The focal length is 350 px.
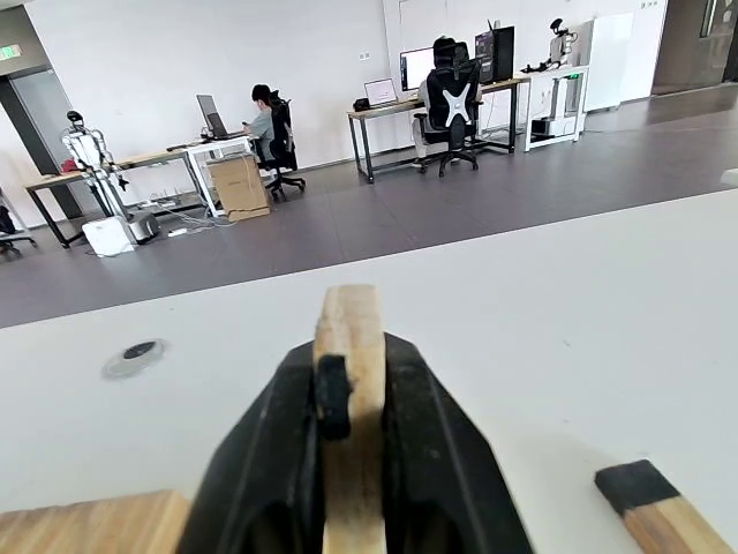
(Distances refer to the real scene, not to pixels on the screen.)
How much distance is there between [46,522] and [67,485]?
66 mm

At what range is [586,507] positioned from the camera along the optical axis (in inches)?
6.17

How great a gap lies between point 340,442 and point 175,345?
0.317 m

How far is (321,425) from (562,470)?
16.3cm

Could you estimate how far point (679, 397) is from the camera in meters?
0.195

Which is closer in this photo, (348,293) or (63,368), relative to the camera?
(348,293)

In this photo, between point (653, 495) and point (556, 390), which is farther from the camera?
point (556, 390)

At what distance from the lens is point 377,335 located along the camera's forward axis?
0.243 feet

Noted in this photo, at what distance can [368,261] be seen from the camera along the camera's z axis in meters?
0.399

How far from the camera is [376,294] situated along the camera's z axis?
0.302 ft

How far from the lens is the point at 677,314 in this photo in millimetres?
246

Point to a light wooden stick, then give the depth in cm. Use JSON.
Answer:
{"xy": [352, 347], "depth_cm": 7.0}

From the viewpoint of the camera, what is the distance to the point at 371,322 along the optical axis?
7.8cm

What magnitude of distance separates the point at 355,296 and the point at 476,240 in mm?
338

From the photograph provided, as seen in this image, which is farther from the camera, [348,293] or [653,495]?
[653,495]

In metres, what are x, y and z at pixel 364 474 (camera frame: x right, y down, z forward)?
(0.000, 0.032, 0.067)

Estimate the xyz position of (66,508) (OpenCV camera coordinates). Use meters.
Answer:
(-0.152, 0.103, 0.176)

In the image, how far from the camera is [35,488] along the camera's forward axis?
0.735 feet
